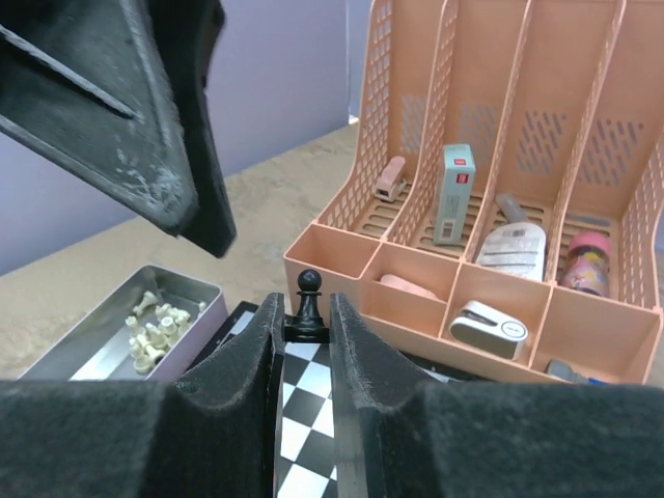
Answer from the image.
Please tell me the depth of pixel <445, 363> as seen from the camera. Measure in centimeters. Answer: 43.0 cm.
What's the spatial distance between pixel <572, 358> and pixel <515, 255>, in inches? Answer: 5.2 in.
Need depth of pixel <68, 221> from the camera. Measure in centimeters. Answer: 63.9 cm.
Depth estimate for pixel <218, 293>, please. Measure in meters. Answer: 0.479 m.
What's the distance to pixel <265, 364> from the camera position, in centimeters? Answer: 9.0 cm.
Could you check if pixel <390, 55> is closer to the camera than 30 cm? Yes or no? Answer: No.
